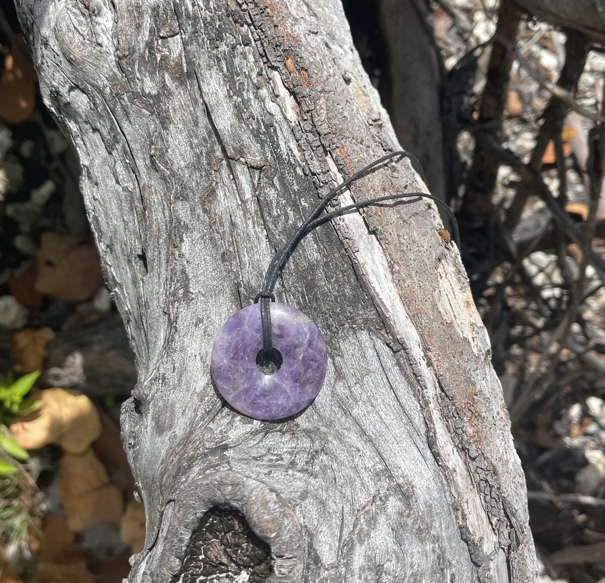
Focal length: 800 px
Depth reading at the bare twig at (x=553, y=115)?
A: 819mm B: 398mm
B

Tell me how far it is between the necklace at (x=281, y=334) and the black cord at (x=321, y=221).
A: 73mm B: 24mm C: 42mm
C

Kindly provide the distance between the dry brown leaf at (x=60, y=422) and the bare twig at (x=553, y=115).
A: 578mm B: 307mm
B

